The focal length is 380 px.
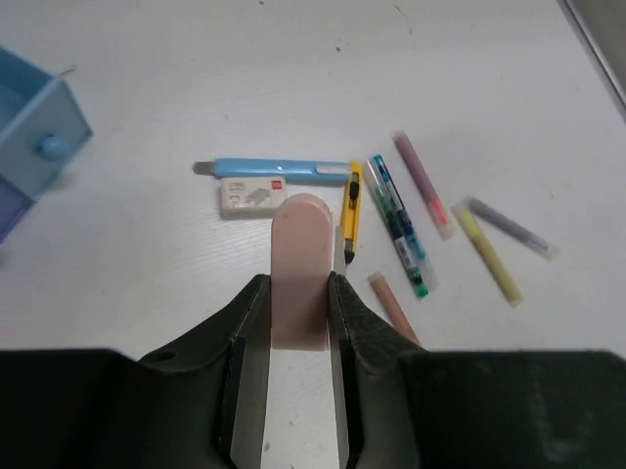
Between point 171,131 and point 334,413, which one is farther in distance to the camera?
point 171,131

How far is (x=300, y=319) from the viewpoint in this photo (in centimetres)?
14.2

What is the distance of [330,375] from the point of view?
0.320 m

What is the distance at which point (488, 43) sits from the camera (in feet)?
1.556

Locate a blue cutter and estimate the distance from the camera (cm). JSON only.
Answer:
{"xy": [275, 171], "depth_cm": 34.5}

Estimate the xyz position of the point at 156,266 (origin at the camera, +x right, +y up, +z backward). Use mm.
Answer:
(-128, -21, -308)

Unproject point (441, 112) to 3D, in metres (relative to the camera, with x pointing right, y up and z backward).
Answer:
(0.141, 0.142, -0.425)

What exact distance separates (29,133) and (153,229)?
0.105 metres

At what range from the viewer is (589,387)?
0.032 meters

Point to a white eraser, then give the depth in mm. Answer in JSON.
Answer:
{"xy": [252, 195], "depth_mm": 329}

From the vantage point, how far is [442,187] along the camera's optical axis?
0.399 m

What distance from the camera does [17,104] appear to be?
1.000 ft

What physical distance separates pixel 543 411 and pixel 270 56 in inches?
16.34

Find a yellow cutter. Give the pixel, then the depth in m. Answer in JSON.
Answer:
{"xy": [351, 209], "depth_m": 0.362}

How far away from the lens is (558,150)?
1.500ft

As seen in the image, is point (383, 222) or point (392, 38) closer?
point (383, 222)

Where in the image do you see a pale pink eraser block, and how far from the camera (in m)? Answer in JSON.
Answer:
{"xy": [300, 258], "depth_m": 0.136}

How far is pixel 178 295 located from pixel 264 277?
0.636ft

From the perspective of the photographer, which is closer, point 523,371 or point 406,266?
point 523,371

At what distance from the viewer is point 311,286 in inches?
5.44

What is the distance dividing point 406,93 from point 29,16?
364mm
